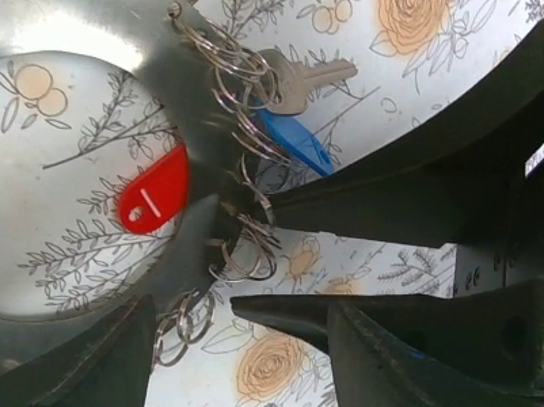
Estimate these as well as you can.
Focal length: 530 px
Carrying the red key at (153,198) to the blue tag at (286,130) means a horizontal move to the right in the frame.
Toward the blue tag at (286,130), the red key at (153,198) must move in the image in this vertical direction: up.
